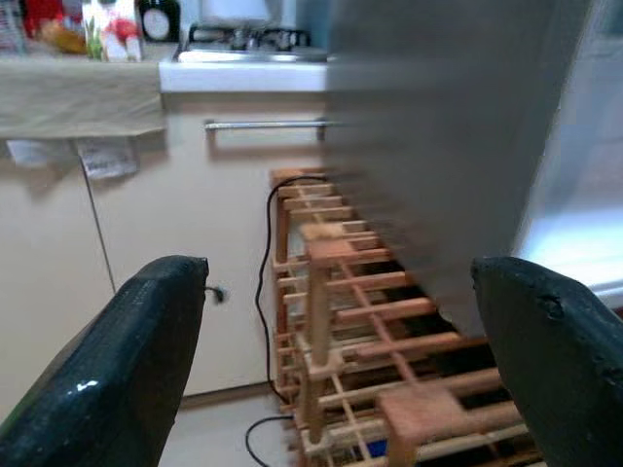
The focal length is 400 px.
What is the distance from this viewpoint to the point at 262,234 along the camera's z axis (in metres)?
0.75

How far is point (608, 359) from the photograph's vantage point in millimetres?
63

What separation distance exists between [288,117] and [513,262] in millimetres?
607

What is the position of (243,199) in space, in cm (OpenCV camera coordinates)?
(-11.8, -4.9, 70.8)

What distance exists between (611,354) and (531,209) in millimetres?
287

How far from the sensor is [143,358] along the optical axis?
0.06 m

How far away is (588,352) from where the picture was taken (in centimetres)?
6.5

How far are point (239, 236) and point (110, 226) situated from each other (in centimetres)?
22.0

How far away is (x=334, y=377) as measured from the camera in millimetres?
538

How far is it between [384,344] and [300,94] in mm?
440

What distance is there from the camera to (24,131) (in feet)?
1.83

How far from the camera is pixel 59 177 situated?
62.4 cm

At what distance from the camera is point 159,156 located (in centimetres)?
63.9

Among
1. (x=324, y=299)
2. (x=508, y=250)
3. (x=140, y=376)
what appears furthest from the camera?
(x=324, y=299)

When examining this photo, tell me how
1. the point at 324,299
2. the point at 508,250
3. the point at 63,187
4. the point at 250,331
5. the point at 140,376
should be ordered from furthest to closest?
1. the point at 250,331
2. the point at 63,187
3. the point at 324,299
4. the point at 508,250
5. the point at 140,376

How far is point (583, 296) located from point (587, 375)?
1.4 centimetres

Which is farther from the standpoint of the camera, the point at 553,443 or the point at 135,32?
the point at 135,32

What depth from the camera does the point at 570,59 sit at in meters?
0.26

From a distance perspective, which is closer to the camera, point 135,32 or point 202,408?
point 135,32

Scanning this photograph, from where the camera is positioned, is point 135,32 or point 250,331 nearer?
point 135,32

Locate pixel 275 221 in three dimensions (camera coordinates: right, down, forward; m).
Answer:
(-0.063, -0.012, 0.738)

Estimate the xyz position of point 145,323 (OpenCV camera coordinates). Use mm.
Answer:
(-28, 16, 67)
